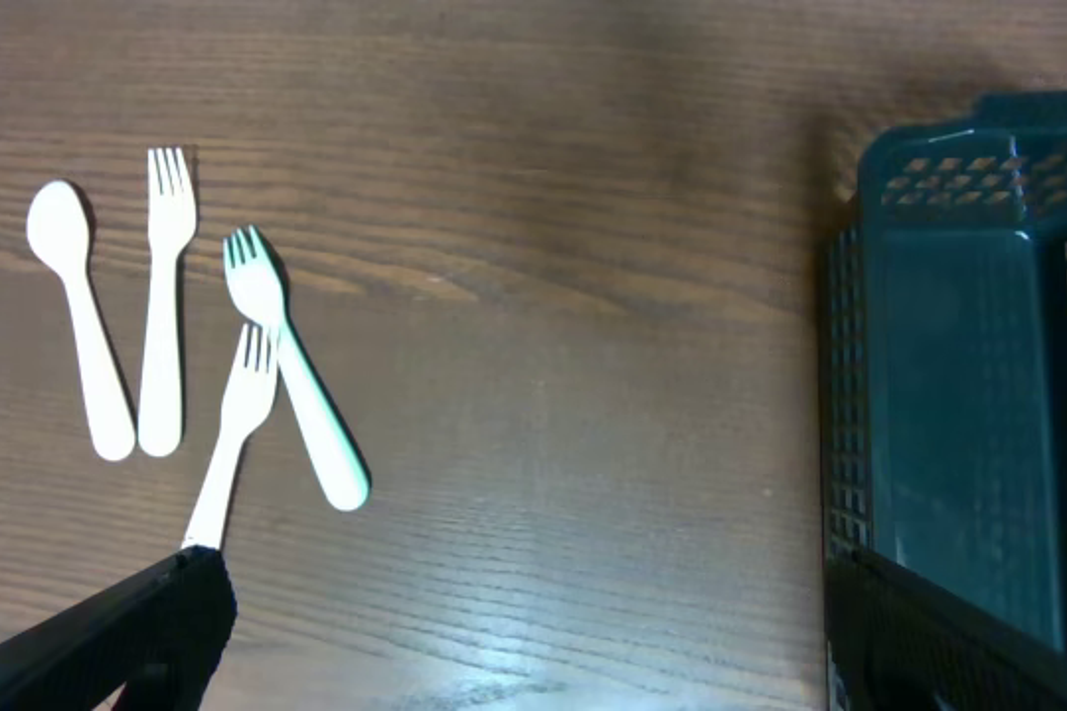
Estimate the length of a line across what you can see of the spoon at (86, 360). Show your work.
Actual size: about 15.8 cm
Opposite edges: (47, 184), (109, 458)
Size in the image = sqrt((109 - 47)^2 + (458 - 184)^2) = 281 px
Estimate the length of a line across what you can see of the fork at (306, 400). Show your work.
Actual size: about 15.9 cm
Opposite edges: (233, 236), (354, 508)
Size in the image = sqrt((354 - 233)^2 + (508 - 236)^2) = 298 px
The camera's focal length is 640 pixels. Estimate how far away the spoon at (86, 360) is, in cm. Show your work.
Distance from the camera = focal length * actual size / size in the image = 640 * 15.8 / 281 = 36.0 cm
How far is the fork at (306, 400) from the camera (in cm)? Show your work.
Distance from the camera = focal length * actual size / size in the image = 640 * 15.9 / 298 = 34.1 cm
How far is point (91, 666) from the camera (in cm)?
6.9
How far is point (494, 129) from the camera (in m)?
0.338
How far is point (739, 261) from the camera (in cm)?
31.9
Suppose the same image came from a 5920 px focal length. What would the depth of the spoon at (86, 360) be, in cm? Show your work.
Distance from the camera = focal length * actual size / size in the image = 5920 * 15.8 / 281 = 332.9 cm
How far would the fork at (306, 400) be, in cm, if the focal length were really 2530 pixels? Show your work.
Distance from the camera = focal length * actual size / size in the image = 2530 * 15.9 / 298 = 135.0 cm
